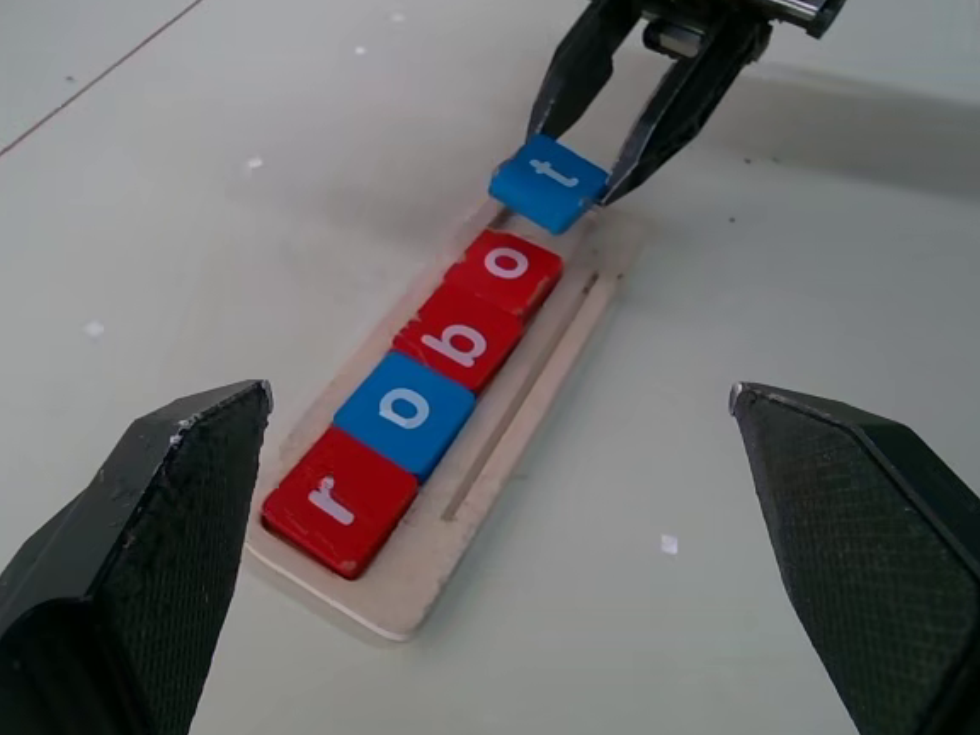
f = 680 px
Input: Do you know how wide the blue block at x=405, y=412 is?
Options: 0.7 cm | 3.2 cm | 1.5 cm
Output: 3.2 cm
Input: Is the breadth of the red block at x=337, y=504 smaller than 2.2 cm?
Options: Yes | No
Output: No
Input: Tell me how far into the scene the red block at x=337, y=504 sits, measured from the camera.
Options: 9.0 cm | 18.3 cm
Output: 18.3 cm
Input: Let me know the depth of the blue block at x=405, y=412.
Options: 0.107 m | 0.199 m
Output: 0.199 m
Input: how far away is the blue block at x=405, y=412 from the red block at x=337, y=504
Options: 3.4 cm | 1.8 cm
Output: 3.4 cm
